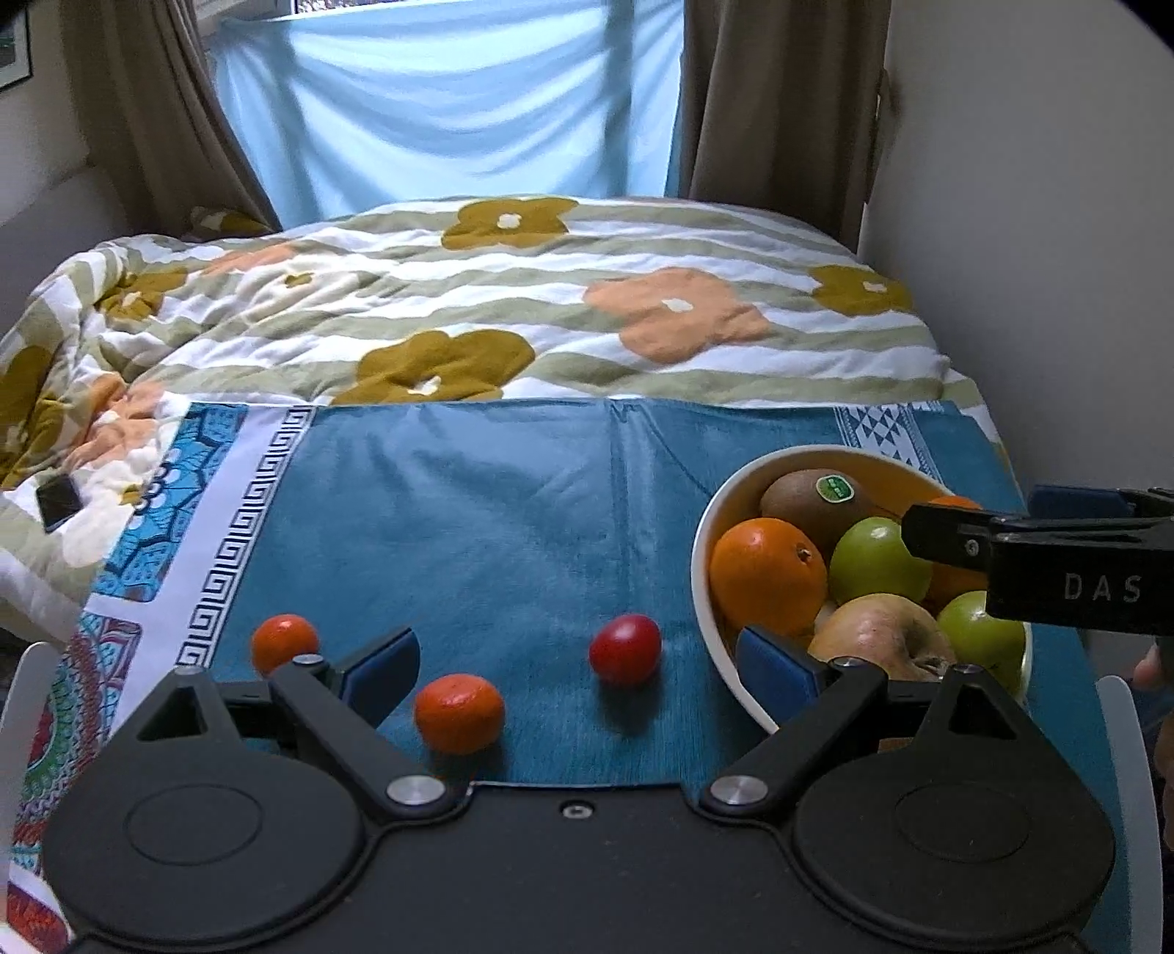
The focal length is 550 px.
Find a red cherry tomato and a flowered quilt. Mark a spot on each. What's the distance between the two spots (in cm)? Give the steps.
Red cherry tomato: pixel (624, 649), depth ≈ 23.3 cm
Flowered quilt: pixel (513, 309), depth ≈ 78.0 cm
Difference in the image plane ≈ 37.9 cm
Depth difference = 78.0 − 23.3 = 54.7 cm
Total distance = √(difference in the image plane² + depth difference²) = √(37.9² + 54.7²) = 66.5 cm
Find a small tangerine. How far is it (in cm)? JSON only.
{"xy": [459, 712], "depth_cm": 20.8}
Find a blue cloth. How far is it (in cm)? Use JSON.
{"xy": [478, 514], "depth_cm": 31.0}
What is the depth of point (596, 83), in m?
1.123
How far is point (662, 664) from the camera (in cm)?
24.7
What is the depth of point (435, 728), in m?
0.208
